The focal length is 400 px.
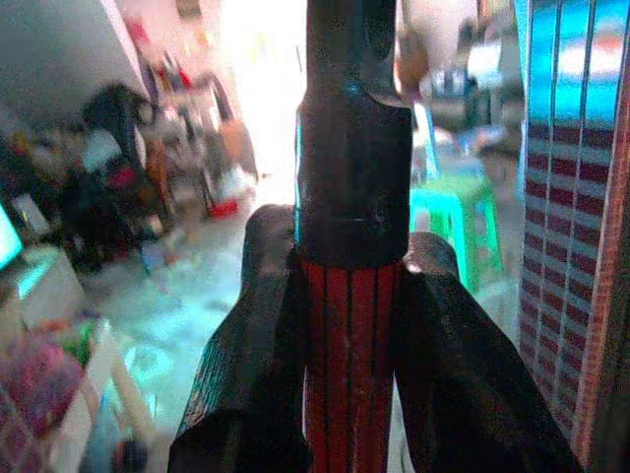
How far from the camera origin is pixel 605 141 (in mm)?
521

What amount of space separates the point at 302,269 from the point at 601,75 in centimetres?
60.3

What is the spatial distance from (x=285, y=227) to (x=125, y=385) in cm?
109.1

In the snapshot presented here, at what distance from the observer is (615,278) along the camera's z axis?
56.9 cm

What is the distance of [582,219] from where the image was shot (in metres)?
0.578

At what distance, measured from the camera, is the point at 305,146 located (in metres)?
0.070

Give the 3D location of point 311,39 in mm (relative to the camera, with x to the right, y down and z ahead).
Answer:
(-1, -34, 69)

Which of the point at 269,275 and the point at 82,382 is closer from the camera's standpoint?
the point at 269,275

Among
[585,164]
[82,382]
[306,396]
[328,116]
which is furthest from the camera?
[82,382]

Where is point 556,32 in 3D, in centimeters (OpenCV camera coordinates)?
(33.1, -28.1, 55.3)

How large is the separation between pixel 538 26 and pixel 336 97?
66.4 centimetres

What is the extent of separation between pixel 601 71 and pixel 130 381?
114.2 centimetres

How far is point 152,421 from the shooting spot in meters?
1.086

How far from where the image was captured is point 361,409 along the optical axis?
8.7 cm

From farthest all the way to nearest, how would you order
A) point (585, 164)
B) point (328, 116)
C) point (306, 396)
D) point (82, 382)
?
1. point (82, 382)
2. point (585, 164)
3. point (306, 396)
4. point (328, 116)

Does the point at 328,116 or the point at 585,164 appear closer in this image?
the point at 328,116

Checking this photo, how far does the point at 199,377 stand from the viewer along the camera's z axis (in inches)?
2.50

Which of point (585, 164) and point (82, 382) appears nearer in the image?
point (585, 164)

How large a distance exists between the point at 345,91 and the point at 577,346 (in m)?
0.738

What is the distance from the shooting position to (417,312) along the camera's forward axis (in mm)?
72

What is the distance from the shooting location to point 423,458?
0.065 m

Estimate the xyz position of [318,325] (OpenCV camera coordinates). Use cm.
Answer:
(0.0, 1.8, 7.9)

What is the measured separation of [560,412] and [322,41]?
84.9 cm
